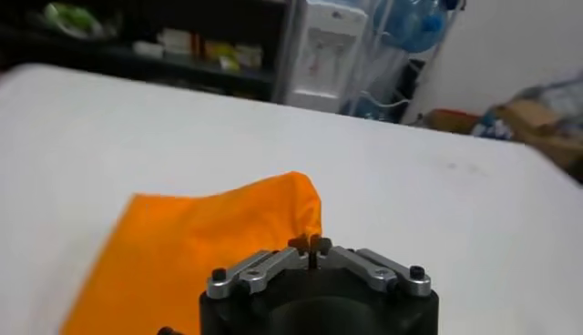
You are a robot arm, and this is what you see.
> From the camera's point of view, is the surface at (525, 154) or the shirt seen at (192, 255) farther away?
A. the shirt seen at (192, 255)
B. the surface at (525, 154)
B. the surface at (525, 154)
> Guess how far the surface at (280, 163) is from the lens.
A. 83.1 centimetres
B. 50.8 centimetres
B. 50.8 centimetres
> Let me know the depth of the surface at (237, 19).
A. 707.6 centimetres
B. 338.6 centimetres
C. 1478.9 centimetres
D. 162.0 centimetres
D. 162.0 centimetres
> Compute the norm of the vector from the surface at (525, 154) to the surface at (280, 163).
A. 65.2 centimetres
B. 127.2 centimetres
A. 65.2 centimetres
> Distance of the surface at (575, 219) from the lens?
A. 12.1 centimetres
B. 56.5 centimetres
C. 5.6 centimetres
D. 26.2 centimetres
B. 56.5 centimetres
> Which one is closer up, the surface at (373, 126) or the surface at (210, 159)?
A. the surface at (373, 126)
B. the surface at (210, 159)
B. the surface at (210, 159)
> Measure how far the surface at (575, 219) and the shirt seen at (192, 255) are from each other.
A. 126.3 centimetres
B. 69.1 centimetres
B. 69.1 centimetres
